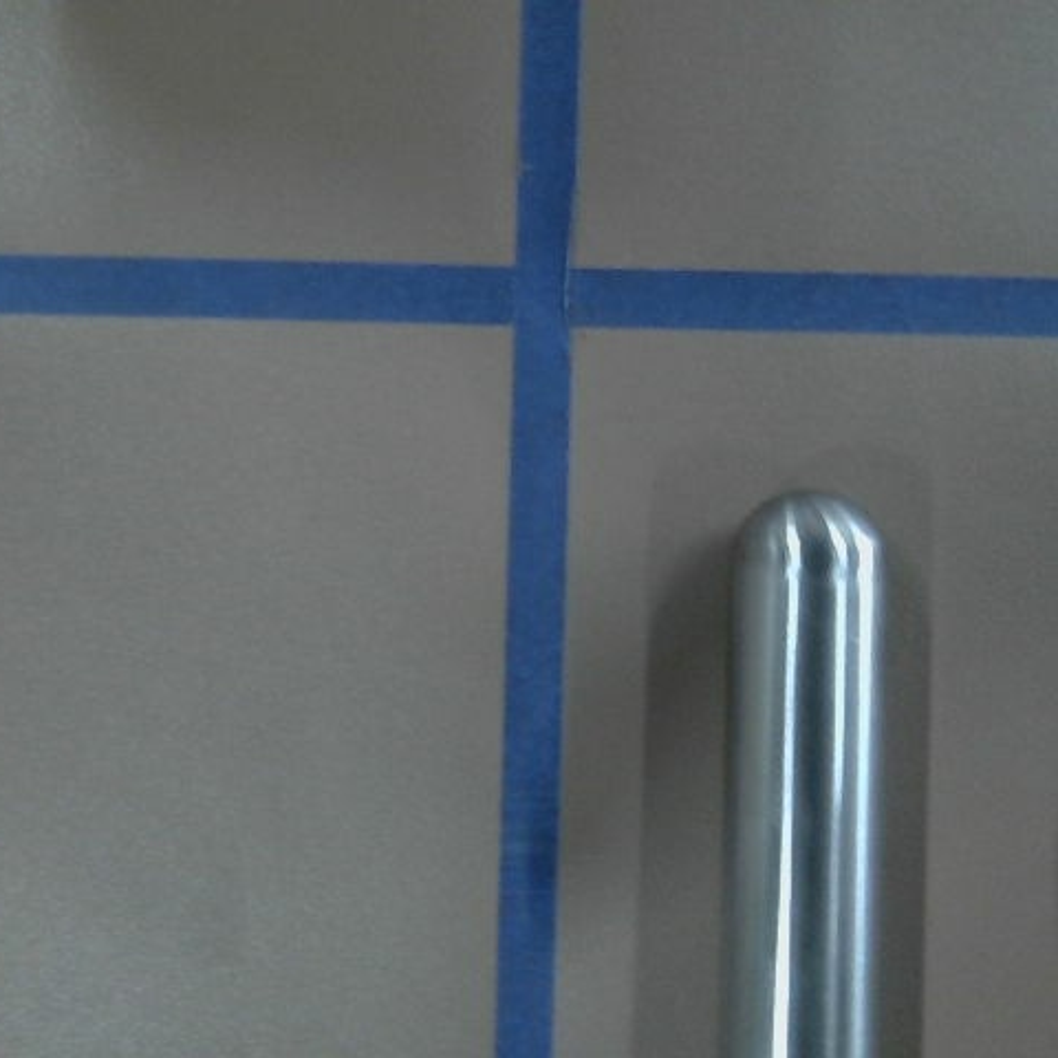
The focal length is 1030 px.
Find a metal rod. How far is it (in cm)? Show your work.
Pixel: (807, 651)
Endpoints: (731, 775), (878, 777)
Span in the image = √((878 - 731)² + (777 - 775)²) = 147 px
Actual span ≈ 2.4 cm
Depth = focal length × actual span / span in the image = 1030 × 2.4 / 147 = 16.8 cm
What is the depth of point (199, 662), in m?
0.17
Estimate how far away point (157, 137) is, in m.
0.17
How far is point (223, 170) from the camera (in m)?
0.17
